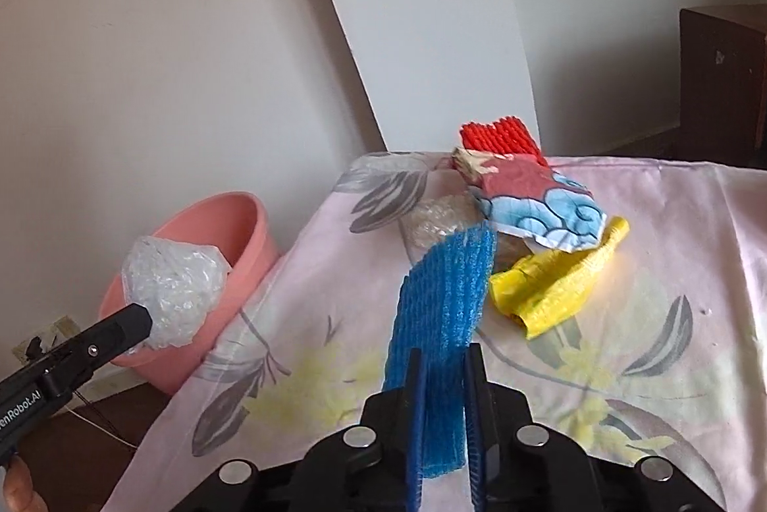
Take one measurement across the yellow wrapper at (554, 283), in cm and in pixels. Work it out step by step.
True size: about 8.0 cm
Opposite edges: (500, 314), (615, 250)
Size in the image = sqrt((615 - 500)^2 + (314 - 250)^2) = 132 px
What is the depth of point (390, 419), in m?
0.088
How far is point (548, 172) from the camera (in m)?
0.249
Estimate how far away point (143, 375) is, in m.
0.268
